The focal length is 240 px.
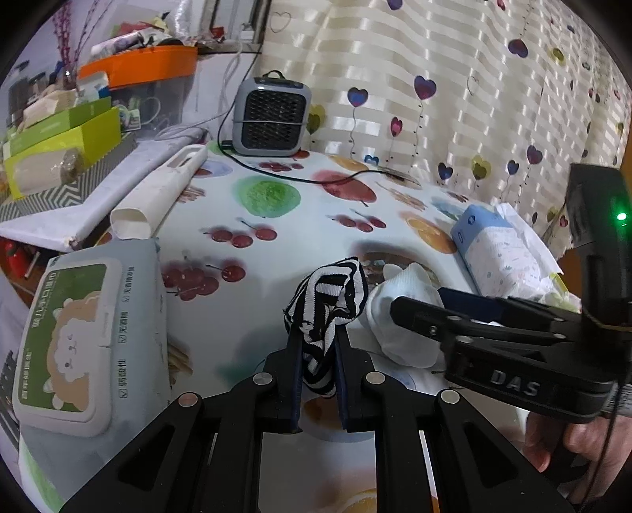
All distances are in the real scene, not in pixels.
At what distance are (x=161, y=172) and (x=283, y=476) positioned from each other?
0.976 ft

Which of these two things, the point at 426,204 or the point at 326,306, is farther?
the point at 426,204

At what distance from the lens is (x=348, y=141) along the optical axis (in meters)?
0.498

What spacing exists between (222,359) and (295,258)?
0.109 meters

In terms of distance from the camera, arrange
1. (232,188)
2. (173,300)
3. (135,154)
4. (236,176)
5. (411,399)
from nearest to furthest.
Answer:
(411,399) → (173,300) → (232,188) → (236,176) → (135,154)

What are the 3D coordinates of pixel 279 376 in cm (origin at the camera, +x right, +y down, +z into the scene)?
(-1.3, 3.9, 8.2)

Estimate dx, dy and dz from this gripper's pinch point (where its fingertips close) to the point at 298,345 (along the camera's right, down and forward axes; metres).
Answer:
(-0.007, -0.003, -0.032)

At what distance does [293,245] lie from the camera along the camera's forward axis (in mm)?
226

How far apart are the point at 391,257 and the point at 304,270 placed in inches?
3.81

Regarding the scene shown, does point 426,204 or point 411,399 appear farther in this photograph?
point 426,204

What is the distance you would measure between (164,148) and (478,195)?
83.1 cm

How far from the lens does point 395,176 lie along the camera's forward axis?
43.7cm

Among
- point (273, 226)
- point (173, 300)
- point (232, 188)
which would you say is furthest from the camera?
point (232, 188)

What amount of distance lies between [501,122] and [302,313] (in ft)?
2.439

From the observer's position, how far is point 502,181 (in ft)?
1.767

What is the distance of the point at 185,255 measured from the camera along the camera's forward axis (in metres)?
0.188

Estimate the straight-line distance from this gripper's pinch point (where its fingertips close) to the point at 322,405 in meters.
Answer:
0.049

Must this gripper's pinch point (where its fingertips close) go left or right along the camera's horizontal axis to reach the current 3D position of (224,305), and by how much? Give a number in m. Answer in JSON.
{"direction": "left", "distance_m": 0.066}

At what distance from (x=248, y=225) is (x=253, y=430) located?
20.3cm

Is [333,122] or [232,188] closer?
[232,188]

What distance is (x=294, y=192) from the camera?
0.980ft

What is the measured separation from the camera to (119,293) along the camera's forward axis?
88 mm

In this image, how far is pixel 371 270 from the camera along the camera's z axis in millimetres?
225

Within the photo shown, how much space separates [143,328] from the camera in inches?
3.44

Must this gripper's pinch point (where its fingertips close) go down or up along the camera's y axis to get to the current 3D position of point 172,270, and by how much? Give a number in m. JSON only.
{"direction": "up", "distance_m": 0.033}

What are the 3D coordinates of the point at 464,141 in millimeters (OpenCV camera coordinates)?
(400, -340, 500)

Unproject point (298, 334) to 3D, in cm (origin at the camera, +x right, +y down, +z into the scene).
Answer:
(-0.8, 2.9, 10.5)
